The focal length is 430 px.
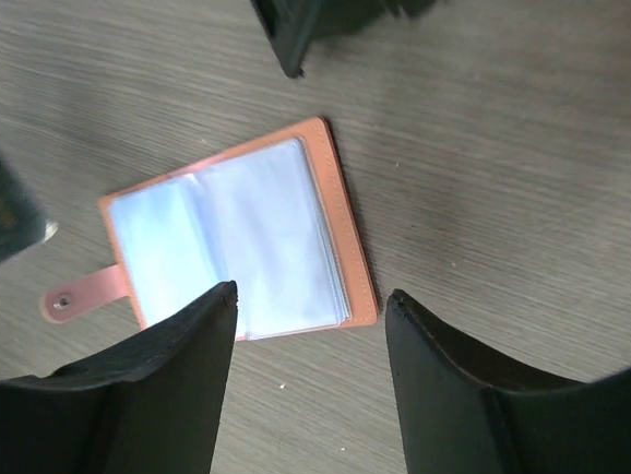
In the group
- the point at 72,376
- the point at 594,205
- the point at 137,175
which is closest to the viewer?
the point at 72,376

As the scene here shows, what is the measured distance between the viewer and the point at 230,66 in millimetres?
217

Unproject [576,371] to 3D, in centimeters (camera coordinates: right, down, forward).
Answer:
(11.5, 5.9, 18.5)

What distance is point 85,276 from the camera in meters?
0.29

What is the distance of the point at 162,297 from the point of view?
0.837 feet

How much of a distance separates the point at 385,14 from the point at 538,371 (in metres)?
0.16

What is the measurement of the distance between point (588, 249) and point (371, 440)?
0.15 meters

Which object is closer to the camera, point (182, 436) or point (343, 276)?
point (182, 436)

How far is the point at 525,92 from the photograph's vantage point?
17.1 cm

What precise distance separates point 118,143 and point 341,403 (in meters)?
0.20

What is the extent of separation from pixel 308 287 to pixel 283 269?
0.02 meters

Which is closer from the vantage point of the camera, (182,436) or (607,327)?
(182,436)

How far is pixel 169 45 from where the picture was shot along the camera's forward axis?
22.8cm

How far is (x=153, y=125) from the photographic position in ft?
0.80

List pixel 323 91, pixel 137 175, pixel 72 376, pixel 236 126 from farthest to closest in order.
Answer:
pixel 137 175 > pixel 236 126 > pixel 323 91 > pixel 72 376

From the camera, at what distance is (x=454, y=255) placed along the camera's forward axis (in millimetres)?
194

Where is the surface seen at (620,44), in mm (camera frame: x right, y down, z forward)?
(112, -71, 156)

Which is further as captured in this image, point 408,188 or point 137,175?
point 137,175

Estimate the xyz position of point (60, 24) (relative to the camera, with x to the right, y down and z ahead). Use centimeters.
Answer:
(-15.1, -12.5, 25.3)

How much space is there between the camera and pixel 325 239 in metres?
0.21

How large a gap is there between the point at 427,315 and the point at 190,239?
162 millimetres

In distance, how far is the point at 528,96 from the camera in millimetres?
171

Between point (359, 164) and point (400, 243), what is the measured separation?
42 millimetres
